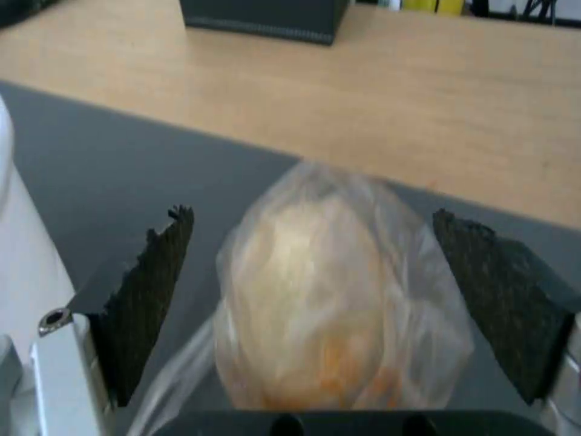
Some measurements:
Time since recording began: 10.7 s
1. Checking: how far is the spot @ (x=330, y=302) from the spot at pixel (x=189, y=218) in centimetres?
I'd say 6.3 cm.
2. The spot @ (x=330, y=302) and the spot at pixel (x=243, y=193): which one is nearer to the camera?
Pretty sure it's the spot @ (x=330, y=302).
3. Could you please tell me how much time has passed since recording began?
10.7 seconds
4. Work out how far the spot at pixel (x=221, y=109) is from the camera's viewpoint. Give it in centimetres.
Estimated at 28.5 cm.
5. What's the camera's distance to the spot at pixel (x=189, y=89) in centimetres?
It's about 30.8 cm away.
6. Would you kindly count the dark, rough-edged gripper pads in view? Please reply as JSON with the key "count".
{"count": 2}
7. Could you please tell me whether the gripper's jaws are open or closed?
The gripper's jaws are open.
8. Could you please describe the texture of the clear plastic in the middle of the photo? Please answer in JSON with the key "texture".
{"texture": "wrinkled"}
